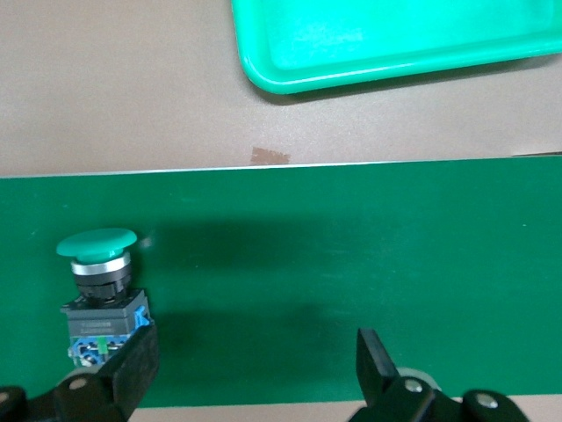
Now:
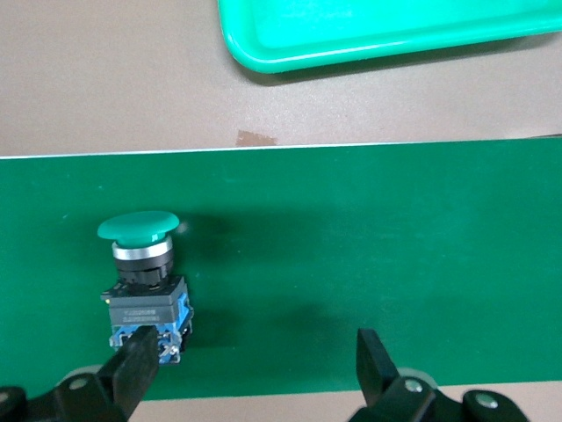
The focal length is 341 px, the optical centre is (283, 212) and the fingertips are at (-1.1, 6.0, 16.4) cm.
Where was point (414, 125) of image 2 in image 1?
[422, 141]
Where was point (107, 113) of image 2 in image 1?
[129, 132]
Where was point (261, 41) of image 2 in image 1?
[275, 63]
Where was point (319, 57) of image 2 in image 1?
[329, 79]
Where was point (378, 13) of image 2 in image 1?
[387, 36]
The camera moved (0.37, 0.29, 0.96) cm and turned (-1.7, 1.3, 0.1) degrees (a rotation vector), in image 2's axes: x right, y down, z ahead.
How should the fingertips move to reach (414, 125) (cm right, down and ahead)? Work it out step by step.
Same point in image 1: (422, 141)
Lens distortion: small
With the camera's turn undone = (422, 141) rotated by (1.7, -1.3, -0.1) degrees = (414, 131)
Shift in y = 131 - 125 = 6 px, too small to triangulate
Depth by eye ≈ 25.3 cm
Right of the camera = (x - centre x) · depth / focal length = (414 - 283) · 25.3 / 341 = 9.7 cm
Down from the camera = (y - centre y) · depth / focal length = (125 - 212) · 25.3 / 341 = -6.5 cm
From the fingertips = (right, down, depth) - fingertips = (9.7, -6.5, 25.3) - (-1.1, 6.0, 16.4) = (10.8, -12.5, 8.9) cm
Between the fingers? no
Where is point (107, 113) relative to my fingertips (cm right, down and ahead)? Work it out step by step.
Same point in image 1: (129, 132)
Lens distortion: small
With the camera's turn undone = (129, 132) rotated by (1.7, -1.3, -0.1) degrees = (118, 121)
Shift in x = 118 - 107 = 11 px
Pixels from centre = 118 - 283 = -165 px
Depth = (focal length · move right - pixels from centre · move ahead) / shift = (341 · 0.37 - (-165) · 0.96) / 11 = (126.17 - (-158.4)) / 11 = 284.57 / 11 = 25.9 cm
Right of the camera = (x - centre x) · depth / focal length = (107 - 283) · 25.9 / 341 = -13.4 cm
Down from the camera = (y - centre y) · depth / focal length = (113 - 212) · 25.9 / 341 = -7.5 cm
From the fingertips = (right, down, depth) - fingertips = (-13.4, -7.5, 25.9) - (-1.1, 6.0, 16.4) = (-12.3, -13.5, 9.5) cm
Between the fingers? no
